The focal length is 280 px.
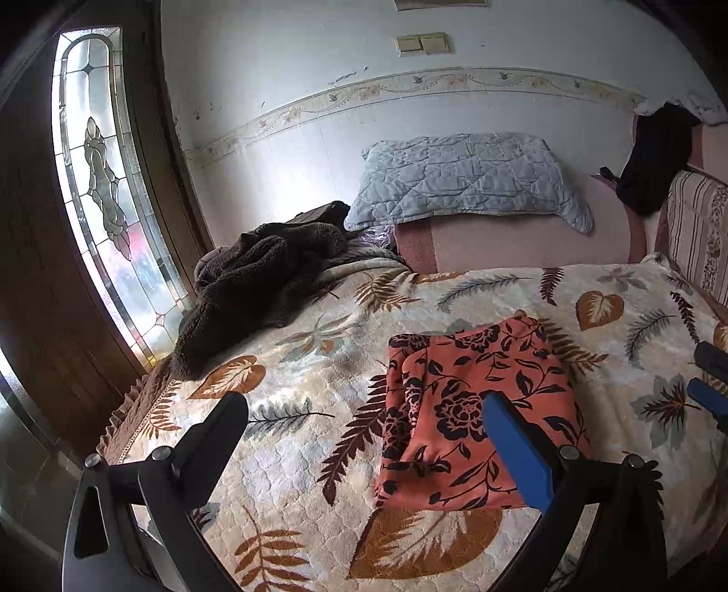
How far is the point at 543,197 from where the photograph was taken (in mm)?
514

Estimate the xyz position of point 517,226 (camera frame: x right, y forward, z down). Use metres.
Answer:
(0.387, 0.600, -0.218)

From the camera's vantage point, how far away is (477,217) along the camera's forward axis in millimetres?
623

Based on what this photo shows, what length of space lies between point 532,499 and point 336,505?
25.6cm

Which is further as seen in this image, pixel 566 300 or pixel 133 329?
pixel 133 329

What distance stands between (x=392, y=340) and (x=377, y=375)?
60 millimetres

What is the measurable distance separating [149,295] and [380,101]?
1.08 meters

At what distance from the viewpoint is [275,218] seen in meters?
1.08

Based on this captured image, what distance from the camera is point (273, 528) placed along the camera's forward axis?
22.9 cm

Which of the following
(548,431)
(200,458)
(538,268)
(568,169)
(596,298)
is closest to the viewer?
(200,458)

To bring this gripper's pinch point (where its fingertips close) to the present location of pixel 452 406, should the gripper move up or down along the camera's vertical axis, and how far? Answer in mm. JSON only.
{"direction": "down", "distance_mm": 68}

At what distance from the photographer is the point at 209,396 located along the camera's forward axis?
43.1cm

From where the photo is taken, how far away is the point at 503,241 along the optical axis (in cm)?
62.8

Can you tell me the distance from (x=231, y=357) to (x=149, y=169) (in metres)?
0.89

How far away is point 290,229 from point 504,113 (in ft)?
2.63

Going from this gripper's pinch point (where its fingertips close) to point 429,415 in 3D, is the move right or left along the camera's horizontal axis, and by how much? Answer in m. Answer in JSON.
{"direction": "right", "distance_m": 0.071}

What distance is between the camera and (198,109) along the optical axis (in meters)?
0.83

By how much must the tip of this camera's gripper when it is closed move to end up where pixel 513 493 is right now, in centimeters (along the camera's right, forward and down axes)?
(13.1, 4.8, 12.2)

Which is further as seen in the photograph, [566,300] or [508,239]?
[508,239]

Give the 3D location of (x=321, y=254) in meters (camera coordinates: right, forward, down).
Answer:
(-0.113, 0.730, -0.157)

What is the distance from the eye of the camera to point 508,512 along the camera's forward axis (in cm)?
20.1

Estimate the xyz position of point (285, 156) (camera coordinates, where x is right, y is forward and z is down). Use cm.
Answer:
(-29.9, 92.3, -60.0)

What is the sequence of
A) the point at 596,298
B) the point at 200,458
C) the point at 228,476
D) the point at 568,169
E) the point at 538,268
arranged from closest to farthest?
1. the point at 200,458
2. the point at 228,476
3. the point at 596,298
4. the point at 538,268
5. the point at 568,169

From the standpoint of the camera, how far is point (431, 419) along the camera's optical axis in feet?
0.90

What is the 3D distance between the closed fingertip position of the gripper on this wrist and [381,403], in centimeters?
26.2

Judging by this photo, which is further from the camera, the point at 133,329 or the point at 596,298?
the point at 133,329

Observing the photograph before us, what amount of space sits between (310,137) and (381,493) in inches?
41.59
